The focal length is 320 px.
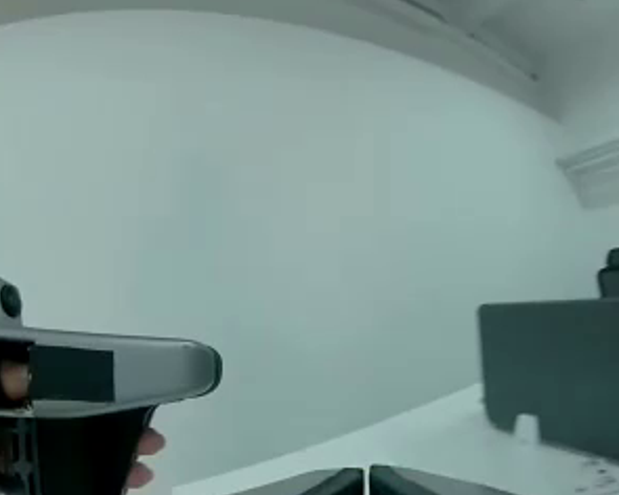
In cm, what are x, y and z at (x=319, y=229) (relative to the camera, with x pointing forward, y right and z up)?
(146.3, 4.6, 8.2)

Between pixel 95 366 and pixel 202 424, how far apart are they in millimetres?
1238

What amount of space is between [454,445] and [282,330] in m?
0.920

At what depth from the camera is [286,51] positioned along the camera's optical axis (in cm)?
162.6

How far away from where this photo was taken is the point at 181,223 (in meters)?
1.269

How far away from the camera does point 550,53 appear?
2.672 metres

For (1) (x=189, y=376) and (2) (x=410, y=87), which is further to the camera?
(2) (x=410, y=87)

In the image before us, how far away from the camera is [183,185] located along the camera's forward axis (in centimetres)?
130.3

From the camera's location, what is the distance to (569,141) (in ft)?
8.466

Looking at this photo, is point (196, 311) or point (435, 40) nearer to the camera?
point (196, 311)

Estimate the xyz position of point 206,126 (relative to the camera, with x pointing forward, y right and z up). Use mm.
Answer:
(1391, -452, 530)

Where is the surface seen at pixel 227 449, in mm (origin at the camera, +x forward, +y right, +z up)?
(1111, -359, -791)

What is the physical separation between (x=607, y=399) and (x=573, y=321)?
125 millimetres

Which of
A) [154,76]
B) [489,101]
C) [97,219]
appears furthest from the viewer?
[489,101]

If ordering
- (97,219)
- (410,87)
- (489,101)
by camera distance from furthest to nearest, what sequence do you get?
(489,101) > (410,87) > (97,219)

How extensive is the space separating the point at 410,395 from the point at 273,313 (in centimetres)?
82.1

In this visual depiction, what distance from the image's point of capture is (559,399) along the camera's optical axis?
1.168 ft

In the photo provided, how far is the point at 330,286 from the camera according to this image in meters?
1.417

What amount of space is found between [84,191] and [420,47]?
90.32 inches

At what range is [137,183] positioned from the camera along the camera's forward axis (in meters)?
1.245

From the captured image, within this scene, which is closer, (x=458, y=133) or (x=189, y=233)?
(x=189, y=233)

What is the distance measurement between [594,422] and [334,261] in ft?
3.958

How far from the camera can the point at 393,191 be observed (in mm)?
1656
